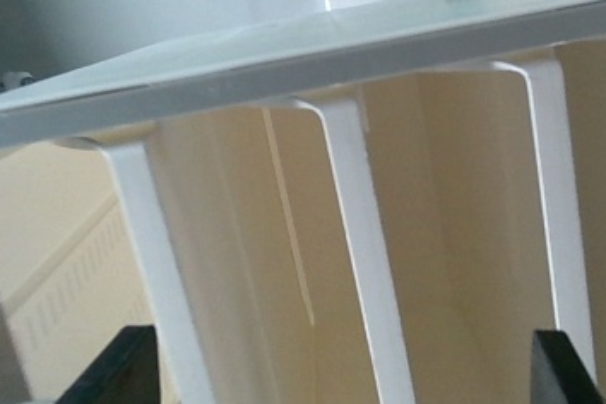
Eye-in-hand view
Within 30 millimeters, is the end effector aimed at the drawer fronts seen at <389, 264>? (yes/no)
yes
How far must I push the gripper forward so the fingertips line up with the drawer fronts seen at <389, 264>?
5.7 centimeters
